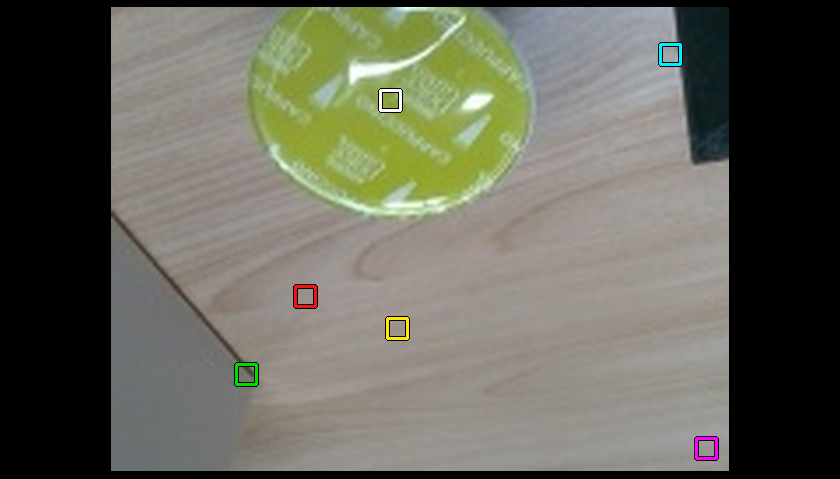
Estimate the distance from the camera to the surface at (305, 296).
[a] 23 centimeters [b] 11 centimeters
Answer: [a] 23 centimeters
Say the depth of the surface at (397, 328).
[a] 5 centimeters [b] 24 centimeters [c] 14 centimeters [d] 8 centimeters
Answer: [b] 24 centimeters
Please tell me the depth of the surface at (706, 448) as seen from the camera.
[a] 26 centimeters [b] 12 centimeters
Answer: [a] 26 centimeters
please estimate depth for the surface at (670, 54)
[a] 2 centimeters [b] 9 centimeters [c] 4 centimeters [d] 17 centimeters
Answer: [d] 17 centimeters
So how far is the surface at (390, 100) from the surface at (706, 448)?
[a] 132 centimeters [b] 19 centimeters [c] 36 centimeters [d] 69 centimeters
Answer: [b] 19 centimeters
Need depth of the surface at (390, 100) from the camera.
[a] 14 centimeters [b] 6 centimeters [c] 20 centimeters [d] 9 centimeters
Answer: [a] 14 centimeters
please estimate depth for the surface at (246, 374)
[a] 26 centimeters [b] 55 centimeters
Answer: [a] 26 centimeters
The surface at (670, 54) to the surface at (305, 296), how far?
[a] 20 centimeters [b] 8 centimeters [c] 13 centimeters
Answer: [c] 13 centimeters
